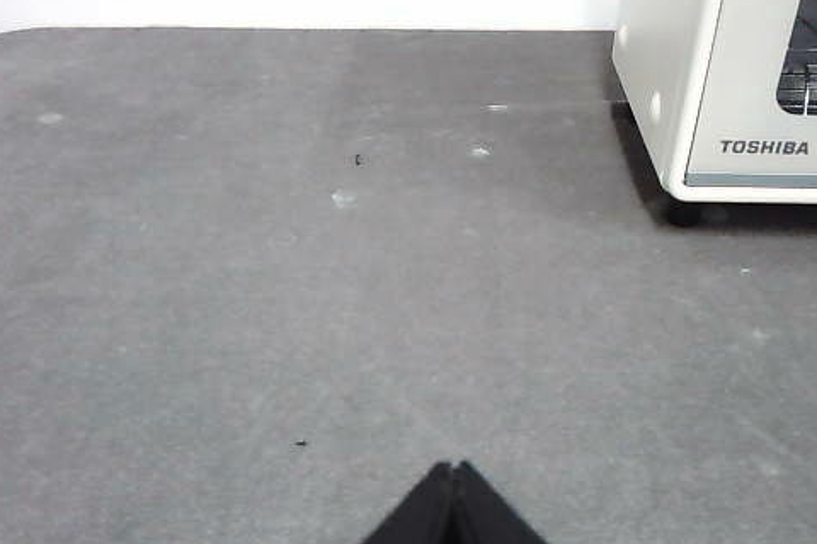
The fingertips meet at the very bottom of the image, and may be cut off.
Q: fingertips to the oven seen at (797, 77), forward component along the gripper's pointing direction only? Reply in plain English.
A: 25.8 cm or so.
Q: The oven seen at (797, 77) on the left side of the tool?
A: nope
